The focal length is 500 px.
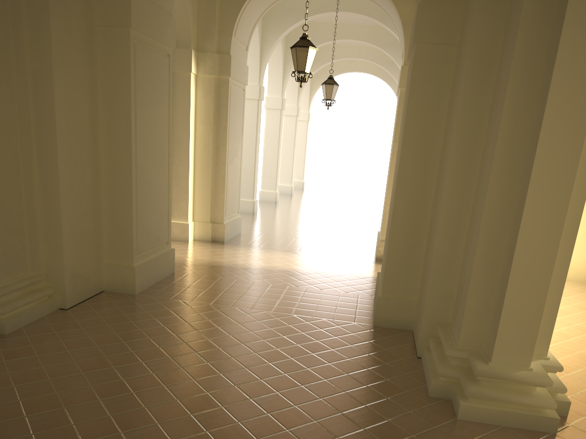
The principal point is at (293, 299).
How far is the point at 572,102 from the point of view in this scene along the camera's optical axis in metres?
4.01

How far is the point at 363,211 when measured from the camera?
19.8 m

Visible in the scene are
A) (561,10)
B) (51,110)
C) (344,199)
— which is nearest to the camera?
(561,10)

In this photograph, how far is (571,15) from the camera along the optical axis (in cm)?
385

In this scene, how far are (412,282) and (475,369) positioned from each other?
90.8 inches

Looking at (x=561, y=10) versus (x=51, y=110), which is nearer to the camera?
(x=561, y=10)

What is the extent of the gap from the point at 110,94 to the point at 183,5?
14.2 feet

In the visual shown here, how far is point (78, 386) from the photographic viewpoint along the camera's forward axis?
15.3 feet

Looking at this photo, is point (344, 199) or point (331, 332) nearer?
point (331, 332)

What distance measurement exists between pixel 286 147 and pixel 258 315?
17996 millimetres

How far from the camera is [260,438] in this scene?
4.08 m

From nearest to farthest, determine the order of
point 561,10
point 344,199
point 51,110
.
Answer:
point 561,10 < point 51,110 < point 344,199

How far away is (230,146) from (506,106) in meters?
7.94

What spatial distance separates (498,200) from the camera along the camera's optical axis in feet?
15.2

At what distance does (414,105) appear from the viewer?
241 inches

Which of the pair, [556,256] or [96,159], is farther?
[96,159]

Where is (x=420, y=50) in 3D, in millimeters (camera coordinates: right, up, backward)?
(1512, 2958, -5952)

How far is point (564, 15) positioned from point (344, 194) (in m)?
23.2

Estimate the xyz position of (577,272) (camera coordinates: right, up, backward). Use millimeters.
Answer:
(6045, 562, -10640)

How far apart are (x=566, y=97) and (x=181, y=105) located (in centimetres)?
841

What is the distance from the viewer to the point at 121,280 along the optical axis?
7384 millimetres

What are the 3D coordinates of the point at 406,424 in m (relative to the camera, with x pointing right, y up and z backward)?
(1.01, -1.12, -4.47)

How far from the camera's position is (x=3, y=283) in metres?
5.83
